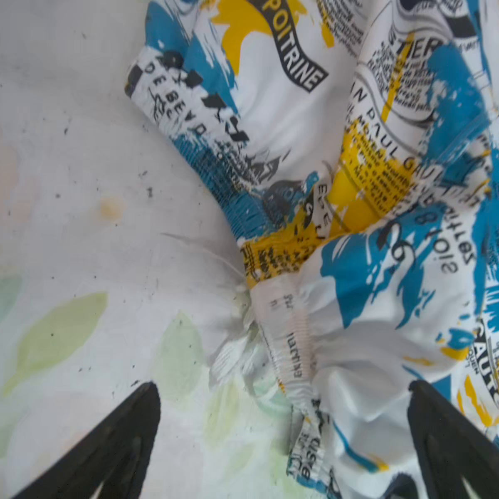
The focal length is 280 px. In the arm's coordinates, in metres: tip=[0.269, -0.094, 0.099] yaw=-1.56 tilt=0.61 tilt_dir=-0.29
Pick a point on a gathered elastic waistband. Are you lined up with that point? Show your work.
Gathered elastic waistband: at (286, 345)
Where the gripper would land if lowered vertically: (256, 343)
Gap right in the image ≈ 0.011 m
Gap up in the image ≈ 0.005 m
Image right, in the arm's axes = (cos(yaw), sin(yaw)) = (cos(-1.56), sin(-1.56)) = (0.011, -1.000)
Image up, in the arm's axes = (-sin(yaw), cos(yaw)) = (1.000, 0.011)
Move = gap right × image right + gap up × image up = 0.011 × (0.011, -1.000) + 0.005 × (1.000, 0.011) = (0.005, -0.011) m
Goal = tip + move = (0.269, -0.094) + (0.005, -0.011) = (0.274, -0.105) m
Distance to move = √(0.005² + (-0.011)²) = 0.012 m
Lined up (within 0.02 m)? 0.012 < 0.02, so yes
